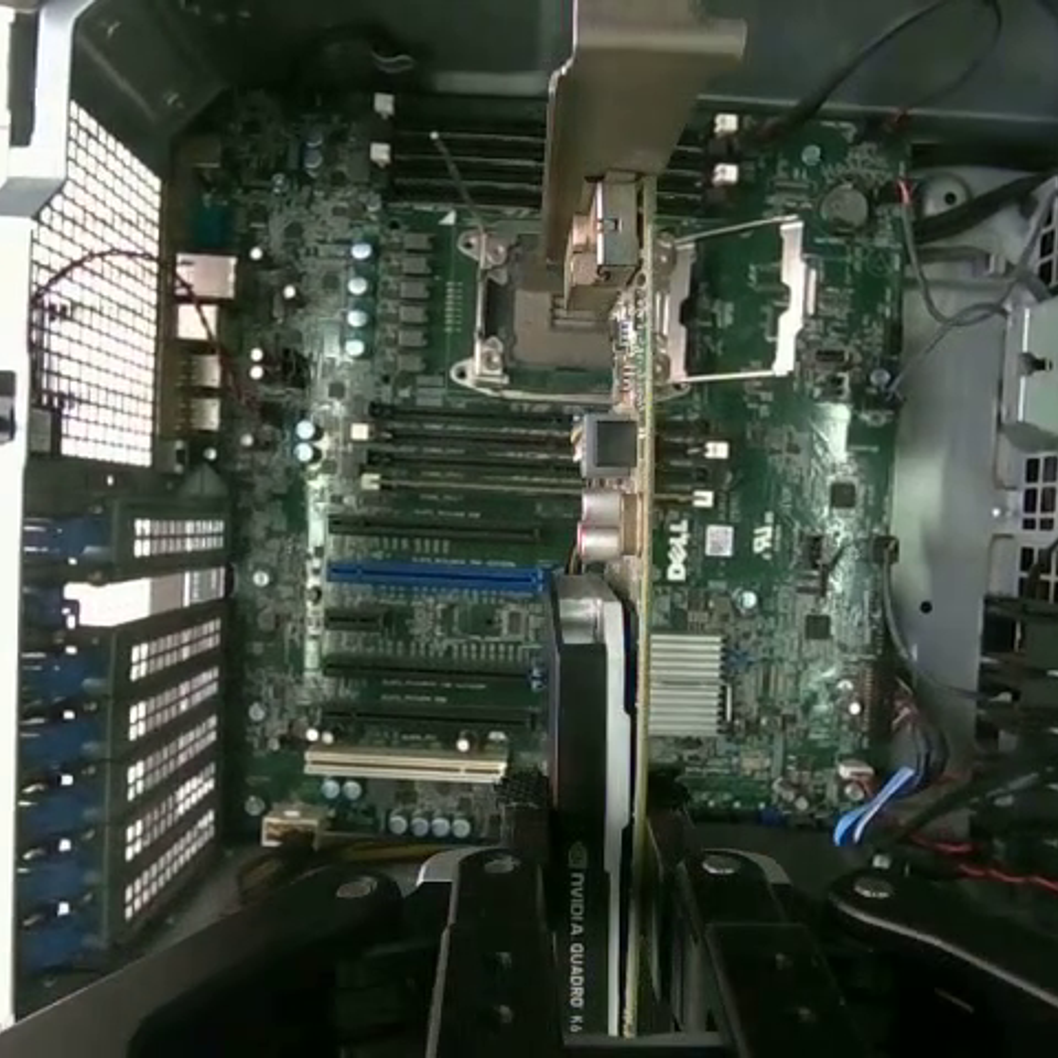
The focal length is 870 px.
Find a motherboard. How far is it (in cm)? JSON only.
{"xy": [430, 439], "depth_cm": 37.4}
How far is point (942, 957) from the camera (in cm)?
8.9
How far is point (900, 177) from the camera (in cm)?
37.5
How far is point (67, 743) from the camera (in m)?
0.260
